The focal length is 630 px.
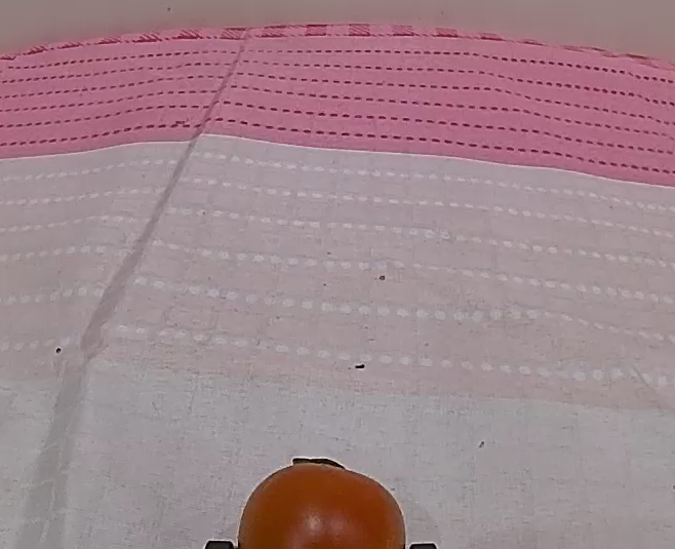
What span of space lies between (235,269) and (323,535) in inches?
4.23

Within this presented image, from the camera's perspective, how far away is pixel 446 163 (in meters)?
0.25

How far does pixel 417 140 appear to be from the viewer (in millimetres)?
262

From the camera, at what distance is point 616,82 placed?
0.33m

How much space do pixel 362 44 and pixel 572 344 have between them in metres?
0.23

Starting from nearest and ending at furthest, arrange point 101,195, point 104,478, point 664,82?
point 104,478
point 101,195
point 664,82

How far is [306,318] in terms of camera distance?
0.17 meters

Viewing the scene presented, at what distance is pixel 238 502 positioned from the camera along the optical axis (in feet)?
0.42

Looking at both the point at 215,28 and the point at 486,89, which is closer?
the point at 486,89

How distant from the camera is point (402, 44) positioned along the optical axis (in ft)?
1.13

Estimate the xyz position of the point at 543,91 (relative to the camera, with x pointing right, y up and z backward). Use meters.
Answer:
(0.106, 0.098, -0.311)

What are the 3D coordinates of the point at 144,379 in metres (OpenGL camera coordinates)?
(-0.050, -0.026, -0.156)

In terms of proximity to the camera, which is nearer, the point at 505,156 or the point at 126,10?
the point at 505,156

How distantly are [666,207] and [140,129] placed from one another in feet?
0.74

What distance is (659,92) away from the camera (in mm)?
324

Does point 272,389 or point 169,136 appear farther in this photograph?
point 169,136

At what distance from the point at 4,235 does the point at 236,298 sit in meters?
0.10

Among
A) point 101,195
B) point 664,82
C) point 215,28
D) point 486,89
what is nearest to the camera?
point 101,195

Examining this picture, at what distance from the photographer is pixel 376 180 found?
0.23 metres

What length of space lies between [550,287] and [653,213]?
0.08 m

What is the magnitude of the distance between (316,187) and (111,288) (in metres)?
0.08

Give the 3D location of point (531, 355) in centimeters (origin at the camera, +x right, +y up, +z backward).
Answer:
(5.3, -2.1, -16.8)

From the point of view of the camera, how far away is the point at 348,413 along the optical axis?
0.493 ft
